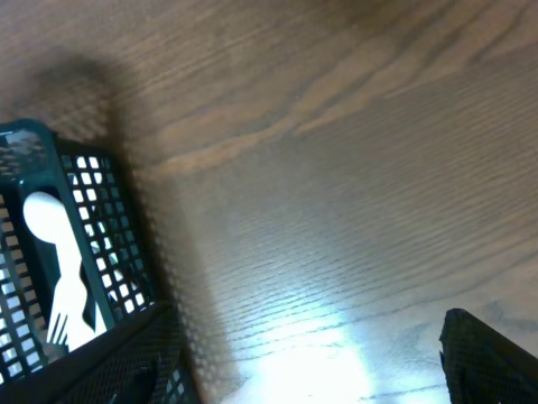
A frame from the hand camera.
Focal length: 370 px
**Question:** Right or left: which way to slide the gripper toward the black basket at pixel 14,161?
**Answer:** left

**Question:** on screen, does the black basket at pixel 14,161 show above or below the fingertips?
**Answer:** above

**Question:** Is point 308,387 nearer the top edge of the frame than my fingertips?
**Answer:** no

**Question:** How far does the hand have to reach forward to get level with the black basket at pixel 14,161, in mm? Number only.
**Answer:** 191

